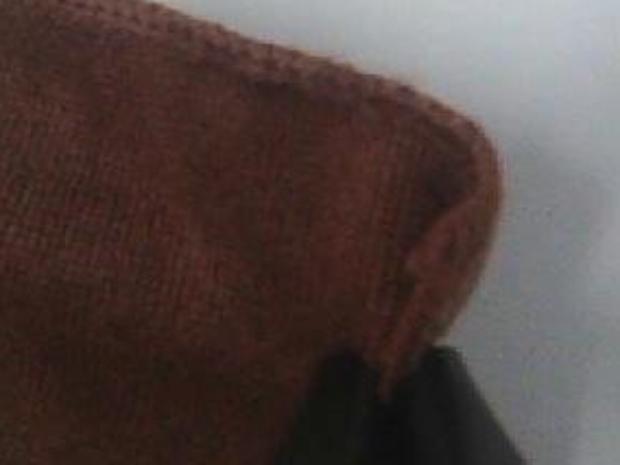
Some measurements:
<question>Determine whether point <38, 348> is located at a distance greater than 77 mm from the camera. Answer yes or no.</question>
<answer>Yes.</answer>
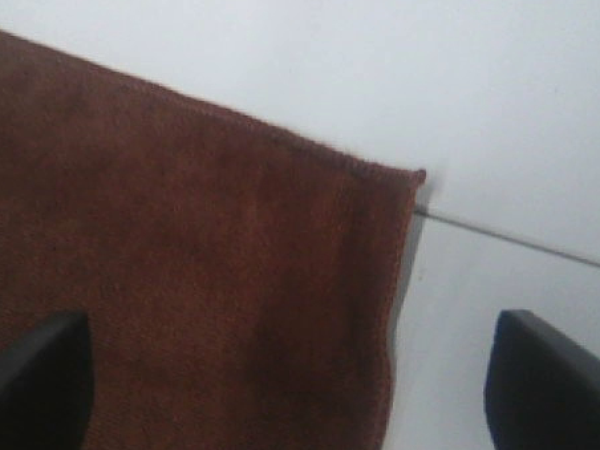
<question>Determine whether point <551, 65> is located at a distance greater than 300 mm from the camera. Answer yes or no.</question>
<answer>No.</answer>
